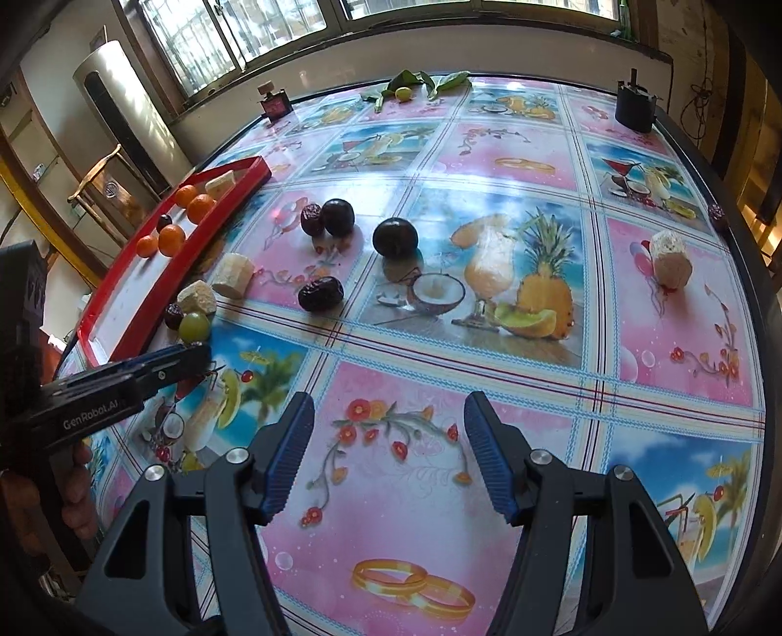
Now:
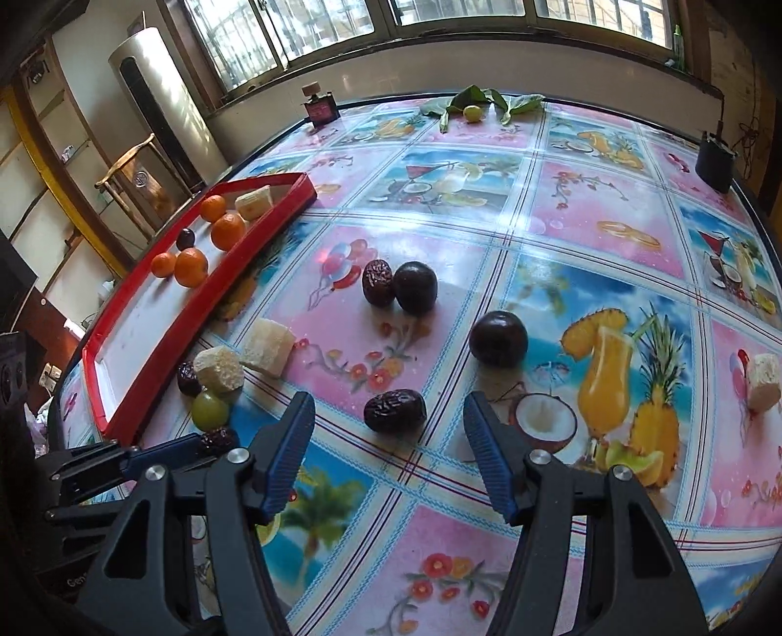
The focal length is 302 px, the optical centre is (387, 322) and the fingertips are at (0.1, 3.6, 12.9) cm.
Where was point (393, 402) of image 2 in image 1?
[317, 283]
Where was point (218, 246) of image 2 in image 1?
[193, 221]
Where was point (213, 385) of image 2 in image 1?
[193, 307]
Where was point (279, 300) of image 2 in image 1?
[243, 248]
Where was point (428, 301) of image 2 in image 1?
[347, 224]
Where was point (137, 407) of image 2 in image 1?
[130, 348]
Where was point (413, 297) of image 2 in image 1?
[334, 221]
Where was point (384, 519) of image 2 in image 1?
[316, 377]
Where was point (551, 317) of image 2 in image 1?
[443, 224]
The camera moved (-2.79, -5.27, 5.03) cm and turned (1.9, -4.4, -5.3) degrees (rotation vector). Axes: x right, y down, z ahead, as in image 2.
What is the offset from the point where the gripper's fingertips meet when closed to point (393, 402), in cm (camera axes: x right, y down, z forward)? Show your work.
Match in image 1: (317, 283)
Lens distortion: small
Without the rotation = (317, 283) rotated by (-1.9, 4.4, 5.3) degrees = (345, 288)
Parallax in y = 288 - 402 = -114 px
Pixels from centre = 288 - 322 = -34 px
Depth = (focal length * move down - pixels from centre * move ahead) / parallax = (302 * (-5.27) - (-34) * 5.03) / (-114) = (-1591.54 - (-171.02)) / (-114) = -1420.52 / (-114) = 12.5 cm
Right of the camera = (x - centre x) * depth / focal length = (393 - 387) * 12.5 / 302 = 0.2 cm
Down from the camera = (y - centre y) * depth / focal length = (402 - 322) * 12.5 / 302 = 3.3 cm
From the fingertips = (right, down, depth) - fingertips = (0.2, 3.3, 12.5) - (0.1, 3.6, 12.9) = (0.1, -0.3, -0.4) cm
Would closing now pinch that exact spot? yes
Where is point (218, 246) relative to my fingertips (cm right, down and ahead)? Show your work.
Match in image 1: (193, 221)
Lens distortion: too large to triangulate
Estimated depth ≈ 24.6 cm
Right of the camera ≈ -16.0 cm
Down from the camera ≈ -7.1 cm
From the fingertips = (right, down, depth) - fingertips = (-16.0, -7.1, 24.6) - (0.1, 3.6, 12.9) = (-16.1, -10.7, 11.7) cm
Would closing now pinch that exact spot? no
